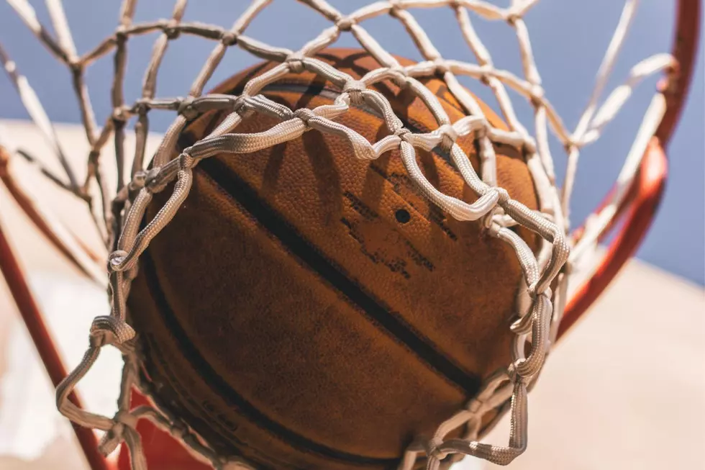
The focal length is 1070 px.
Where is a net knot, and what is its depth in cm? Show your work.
Position in the image: (110, 331)
Edge pixels: (91, 330), (134, 332)
Span in the image = sqrt((134 - 91)**2 + (332 - 330)**2) = 43 px
Real span ~ 2.4 cm
Distance = focal length * real span / span in the image = 1070 * 2.4 / 43 = 59.7 cm
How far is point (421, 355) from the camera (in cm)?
60.4
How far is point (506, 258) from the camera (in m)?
0.611
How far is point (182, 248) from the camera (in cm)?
60.5
